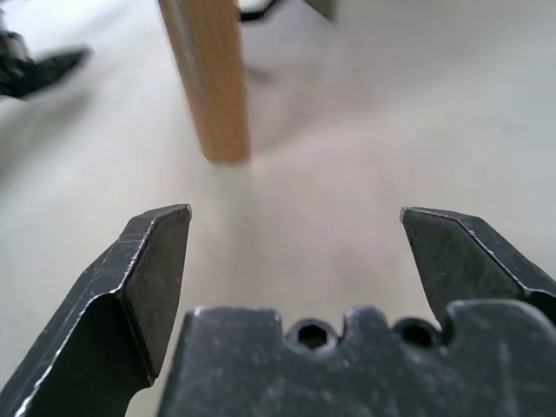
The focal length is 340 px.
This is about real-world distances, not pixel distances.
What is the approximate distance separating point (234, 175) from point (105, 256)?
0.418 feet

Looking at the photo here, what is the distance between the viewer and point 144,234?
0.071 meters

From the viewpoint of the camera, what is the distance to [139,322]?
2.45 inches

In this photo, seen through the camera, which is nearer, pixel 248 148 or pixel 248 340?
pixel 248 340

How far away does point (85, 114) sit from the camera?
0.851 feet

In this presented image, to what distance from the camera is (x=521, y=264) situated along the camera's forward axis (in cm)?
6.4

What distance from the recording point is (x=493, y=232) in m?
0.072

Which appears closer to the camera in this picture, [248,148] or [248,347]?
[248,347]

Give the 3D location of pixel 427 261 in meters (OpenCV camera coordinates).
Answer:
(0.040, 0.014, 0.090)

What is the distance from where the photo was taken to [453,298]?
0.076m

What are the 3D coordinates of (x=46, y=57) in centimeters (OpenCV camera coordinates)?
(-18.8, -12.5, 28.0)

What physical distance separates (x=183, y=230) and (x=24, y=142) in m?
0.254

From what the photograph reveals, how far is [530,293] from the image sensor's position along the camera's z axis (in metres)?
0.058

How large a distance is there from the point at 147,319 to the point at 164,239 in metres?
0.019

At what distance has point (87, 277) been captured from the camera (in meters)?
0.061

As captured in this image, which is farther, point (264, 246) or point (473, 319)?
point (264, 246)

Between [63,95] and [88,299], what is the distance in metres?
0.287

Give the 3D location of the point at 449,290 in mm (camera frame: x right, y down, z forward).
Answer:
(40, 19, 78)

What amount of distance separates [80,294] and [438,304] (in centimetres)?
7.8

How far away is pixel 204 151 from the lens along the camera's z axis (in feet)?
0.664
